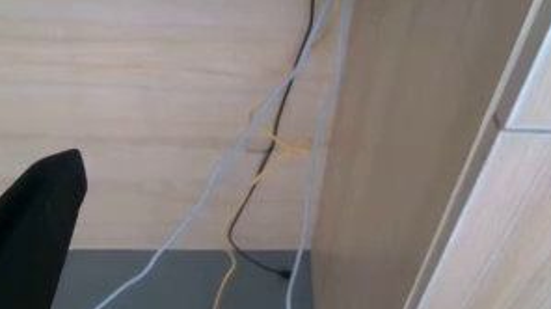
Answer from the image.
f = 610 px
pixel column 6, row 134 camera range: 1111 mm.
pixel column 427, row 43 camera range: 579 mm.
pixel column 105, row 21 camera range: 959 mm.
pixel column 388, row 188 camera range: 703 mm.
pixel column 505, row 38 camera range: 408 mm.
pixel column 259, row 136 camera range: 1119 mm.
